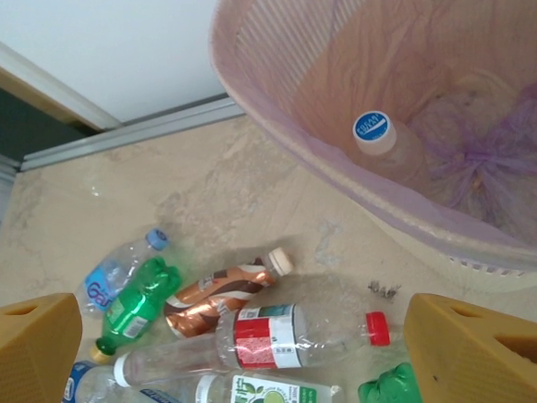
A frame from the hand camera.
<question>Is the x-value of the green bottle at x=134, y=307 larger than that of the red-label bottle at x=287, y=333 in the image?</question>
<answer>No</answer>
<question>Which direction, as seen by the camera, would carry the red-label bottle at x=287, y=333 away from the green bottle at x=134, y=307 rather than toward it: left or right?</question>
<answer>Right</answer>
